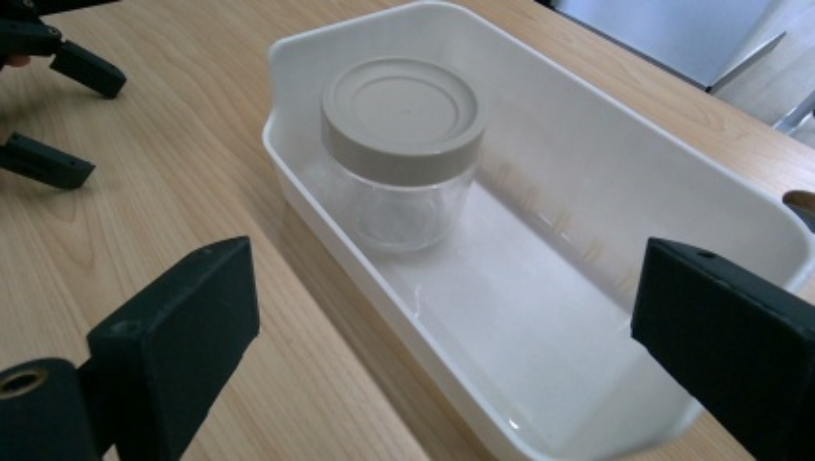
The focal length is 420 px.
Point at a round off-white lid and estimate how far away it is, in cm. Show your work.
Location: (402, 108)
Opposite edges: (323, 121), (485, 121)
Size in pixels = 485 - 323 = 162 px
Actual size ≈ 7.2 cm
Distance from the camera = focal length * actual size / size in pixels = 420 * 7.2 / 162 = 18.7 cm
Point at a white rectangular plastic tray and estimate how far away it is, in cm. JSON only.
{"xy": [504, 304], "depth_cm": 23.5}
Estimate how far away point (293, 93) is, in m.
0.23
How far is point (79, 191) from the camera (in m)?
0.26
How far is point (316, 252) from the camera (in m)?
0.25
